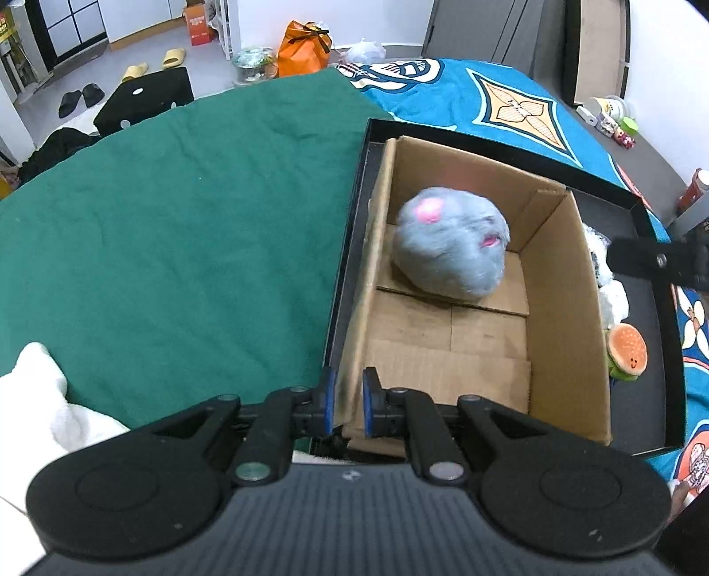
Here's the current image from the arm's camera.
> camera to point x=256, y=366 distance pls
The scene depth at point x=256, y=366 is 24 centimeters.
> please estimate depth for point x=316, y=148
The distance between the camera and point x=316, y=148 comes out to 35 centimeters.
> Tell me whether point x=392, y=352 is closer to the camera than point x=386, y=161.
No
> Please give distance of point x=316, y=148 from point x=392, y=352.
The distance from point x=316, y=148 to point x=392, y=352 is 25 centimeters.
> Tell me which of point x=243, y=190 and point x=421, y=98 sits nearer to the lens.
Looking at point x=243, y=190 and point x=421, y=98, the camera sits closer to point x=243, y=190.
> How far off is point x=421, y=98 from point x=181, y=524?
Going straight from point x=181, y=524 to point x=421, y=98 covers 50 centimeters.
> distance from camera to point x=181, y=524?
Point x=181, y=524 lies at roughly 4 centimeters from the camera.
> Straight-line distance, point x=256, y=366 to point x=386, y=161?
Straight-line distance, point x=256, y=366 to point x=386, y=161: 17 centimeters.
